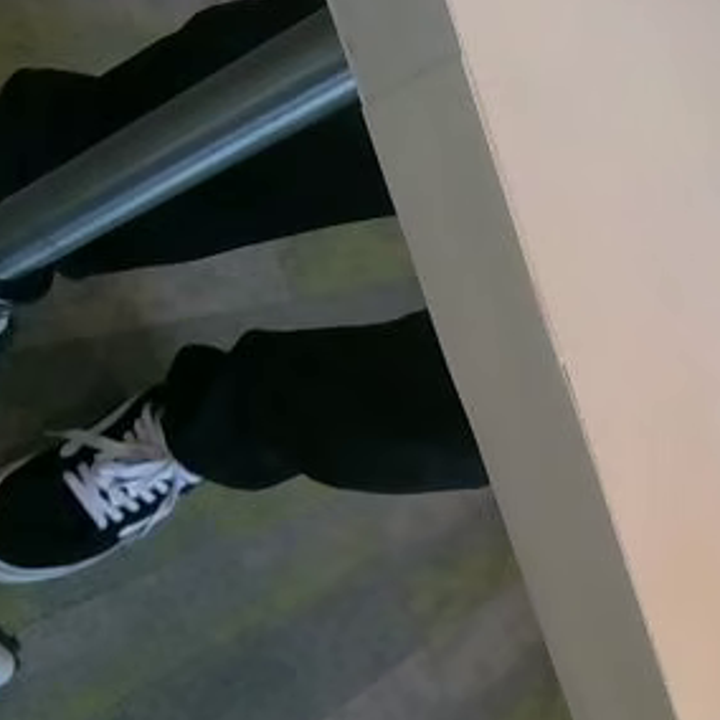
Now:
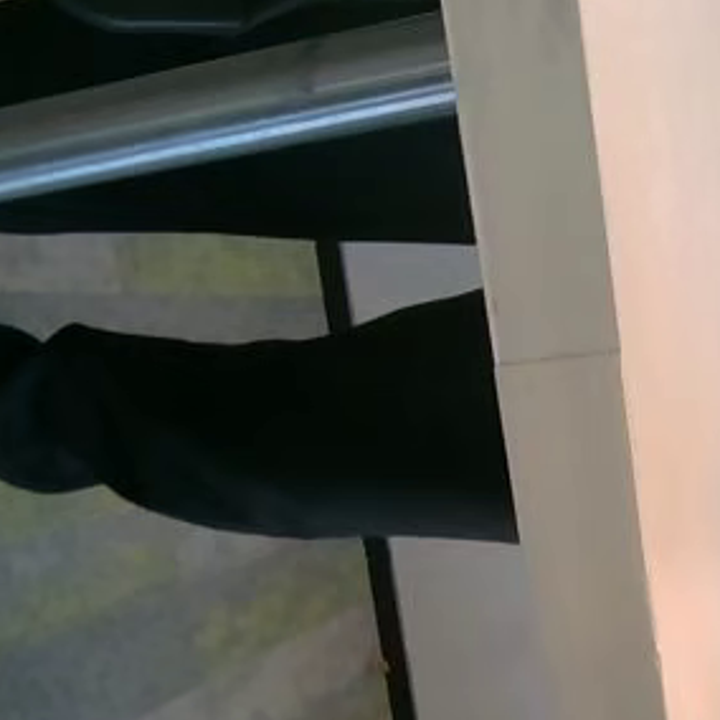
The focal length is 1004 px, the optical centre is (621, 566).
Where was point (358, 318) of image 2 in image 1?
hidden
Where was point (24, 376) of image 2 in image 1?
[220, 386]
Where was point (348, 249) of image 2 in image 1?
hidden
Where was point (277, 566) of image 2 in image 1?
[474, 528]
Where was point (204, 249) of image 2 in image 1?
[357, 243]
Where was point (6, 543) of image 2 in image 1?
[235, 541]
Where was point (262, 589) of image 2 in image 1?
[464, 551]
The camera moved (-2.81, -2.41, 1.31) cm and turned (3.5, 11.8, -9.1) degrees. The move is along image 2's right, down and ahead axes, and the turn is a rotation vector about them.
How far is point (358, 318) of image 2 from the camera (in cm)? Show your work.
In image 1: hidden, so can't triangulate
Depth by eye: about 153.1 cm
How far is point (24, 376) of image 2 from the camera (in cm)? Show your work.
In image 1: (220, 386)
Lens distortion: too large to triangulate
Depth by eye: about 74.8 cm
